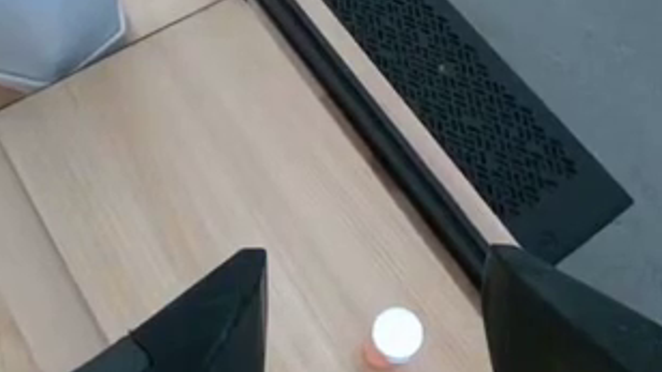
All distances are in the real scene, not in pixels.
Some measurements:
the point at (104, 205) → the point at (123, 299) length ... 6.3 cm
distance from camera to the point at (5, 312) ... 45.4 cm
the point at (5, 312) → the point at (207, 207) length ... 15.3 cm
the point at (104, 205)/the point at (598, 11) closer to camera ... the point at (104, 205)
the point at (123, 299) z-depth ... 42.0 cm
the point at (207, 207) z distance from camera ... 44.6 cm
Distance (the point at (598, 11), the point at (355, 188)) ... 141.9 cm
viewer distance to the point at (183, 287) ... 42.6 cm
